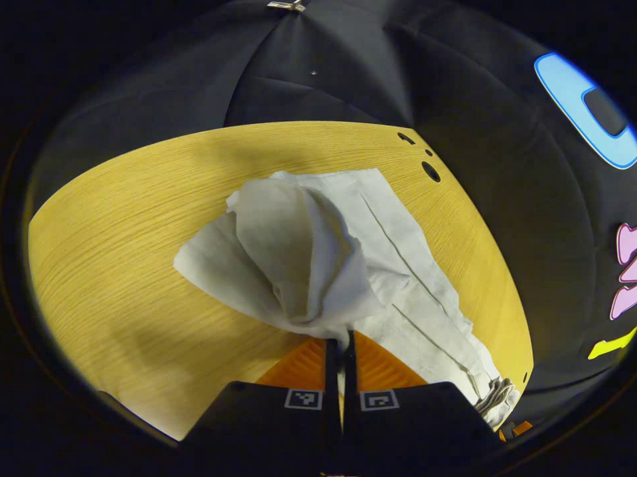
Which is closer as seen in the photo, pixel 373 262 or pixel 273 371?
pixel 273 371

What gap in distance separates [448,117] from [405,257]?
399mm

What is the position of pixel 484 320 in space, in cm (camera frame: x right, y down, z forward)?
(25.1, 14.5, 22.9)

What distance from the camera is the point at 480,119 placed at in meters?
0.268

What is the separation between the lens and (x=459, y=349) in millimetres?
176

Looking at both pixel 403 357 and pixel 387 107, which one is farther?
pixel 387 107

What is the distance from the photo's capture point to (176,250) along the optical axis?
11.7cm

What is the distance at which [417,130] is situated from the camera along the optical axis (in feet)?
1.397

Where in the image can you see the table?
(117,251)

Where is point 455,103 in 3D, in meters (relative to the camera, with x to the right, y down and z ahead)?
(0.273, -0.329, 0.285)

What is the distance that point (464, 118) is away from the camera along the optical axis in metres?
0.296

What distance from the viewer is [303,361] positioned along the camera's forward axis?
0.314ft

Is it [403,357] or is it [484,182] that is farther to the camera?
[484,182]

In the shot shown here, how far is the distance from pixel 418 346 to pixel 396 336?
32mm

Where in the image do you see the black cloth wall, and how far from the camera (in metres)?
(516,198), 0.301 metres

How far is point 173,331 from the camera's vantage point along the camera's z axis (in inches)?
3.88

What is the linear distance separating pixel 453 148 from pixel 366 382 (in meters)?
0.525

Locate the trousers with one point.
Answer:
(344, 231)

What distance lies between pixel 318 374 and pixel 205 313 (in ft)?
0.274

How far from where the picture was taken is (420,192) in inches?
10.98
